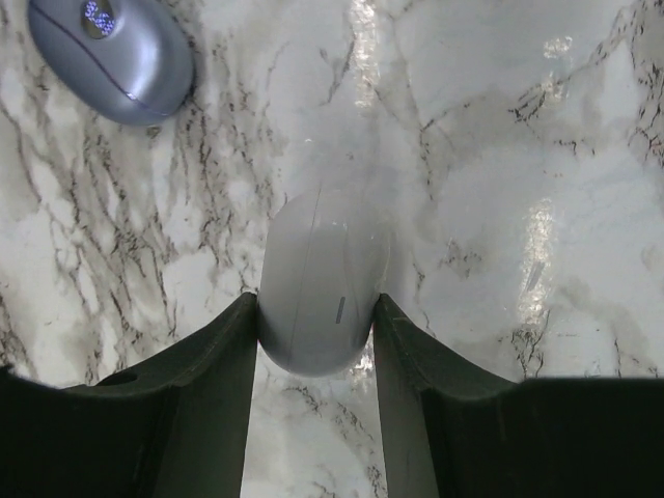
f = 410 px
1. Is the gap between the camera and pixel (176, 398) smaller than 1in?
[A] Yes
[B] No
B
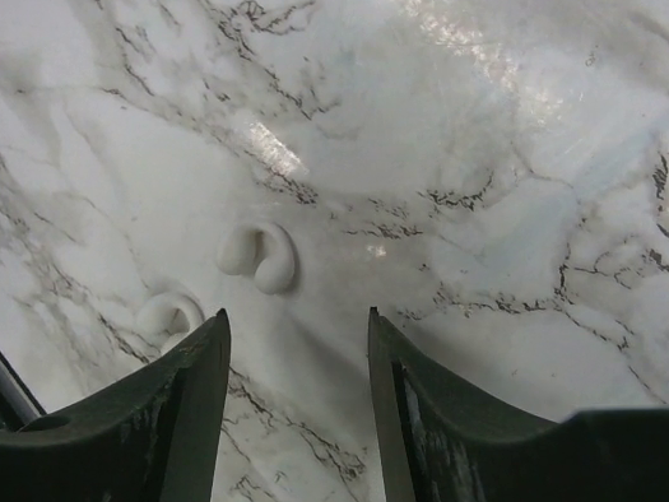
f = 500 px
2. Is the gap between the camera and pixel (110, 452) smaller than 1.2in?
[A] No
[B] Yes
A
